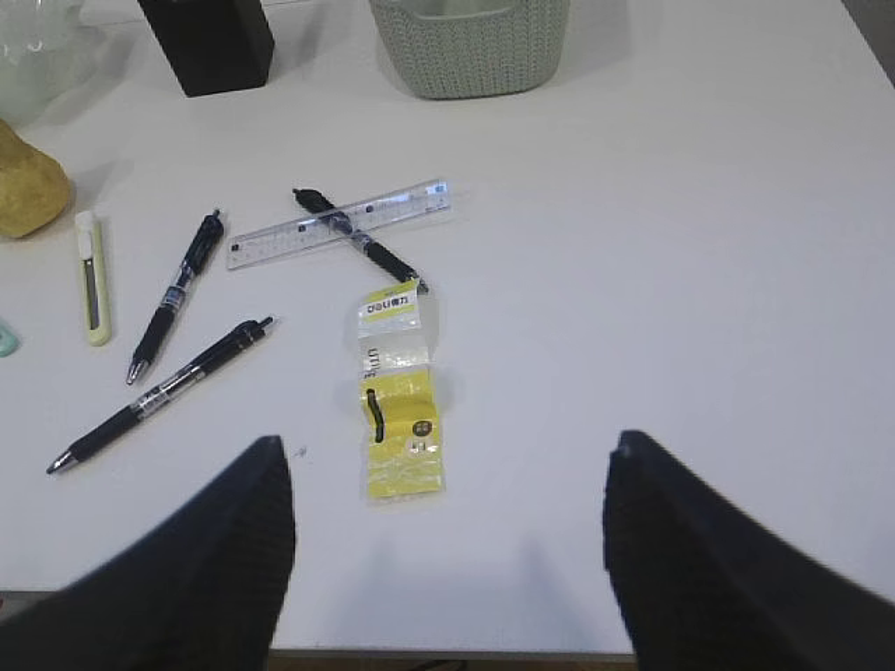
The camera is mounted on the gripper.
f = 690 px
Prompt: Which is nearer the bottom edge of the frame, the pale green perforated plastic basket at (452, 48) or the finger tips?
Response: the finger tips

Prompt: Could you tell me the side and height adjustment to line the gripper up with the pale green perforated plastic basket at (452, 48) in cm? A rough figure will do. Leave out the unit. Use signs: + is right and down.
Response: (2, -4)

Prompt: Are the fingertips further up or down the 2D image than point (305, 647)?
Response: up

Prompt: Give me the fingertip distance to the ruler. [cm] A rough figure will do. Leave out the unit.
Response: 38

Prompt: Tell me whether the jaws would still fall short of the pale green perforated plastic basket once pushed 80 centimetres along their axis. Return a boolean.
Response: false

